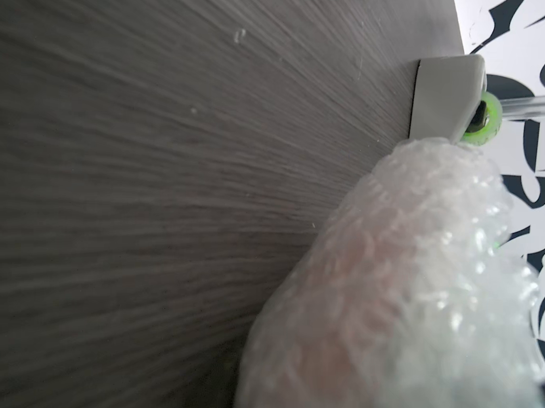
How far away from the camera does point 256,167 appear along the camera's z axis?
9.3 centimetres

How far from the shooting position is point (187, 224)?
0.078 metres

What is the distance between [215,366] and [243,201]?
0.166ft

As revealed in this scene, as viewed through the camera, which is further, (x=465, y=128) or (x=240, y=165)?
(x=465, y=128)

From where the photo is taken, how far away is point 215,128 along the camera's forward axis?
0.263ft

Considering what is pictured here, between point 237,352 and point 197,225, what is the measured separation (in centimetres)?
4.5

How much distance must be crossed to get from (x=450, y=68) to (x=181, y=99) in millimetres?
221

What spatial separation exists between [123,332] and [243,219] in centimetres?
4.1

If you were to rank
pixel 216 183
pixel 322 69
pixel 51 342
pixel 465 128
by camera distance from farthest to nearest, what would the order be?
pixel 465 128 → pixel 322 69 → pixel 216 183 → pixel 51 342

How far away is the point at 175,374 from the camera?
0.081 meters

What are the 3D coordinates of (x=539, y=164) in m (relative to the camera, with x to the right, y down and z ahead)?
(0.597, -0.083, 0.503)

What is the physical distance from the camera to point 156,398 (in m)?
0.078

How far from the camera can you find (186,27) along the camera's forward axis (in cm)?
7.2

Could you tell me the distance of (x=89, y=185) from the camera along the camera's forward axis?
62 millimetres

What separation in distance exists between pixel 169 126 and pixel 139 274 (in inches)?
1.36

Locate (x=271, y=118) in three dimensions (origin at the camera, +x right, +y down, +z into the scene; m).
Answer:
(0.000, -0.028, 0.095)

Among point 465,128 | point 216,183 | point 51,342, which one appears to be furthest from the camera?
point 465,128

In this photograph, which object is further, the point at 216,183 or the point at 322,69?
the point at 322,69

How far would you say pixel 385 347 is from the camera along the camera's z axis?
5.7cm

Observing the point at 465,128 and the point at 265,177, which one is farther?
the point at 465,128

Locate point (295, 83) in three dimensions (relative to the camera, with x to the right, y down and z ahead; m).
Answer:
(0.010, -0.044, 0.102)

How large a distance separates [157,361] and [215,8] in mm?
91

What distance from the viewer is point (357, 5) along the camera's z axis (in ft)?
0.429
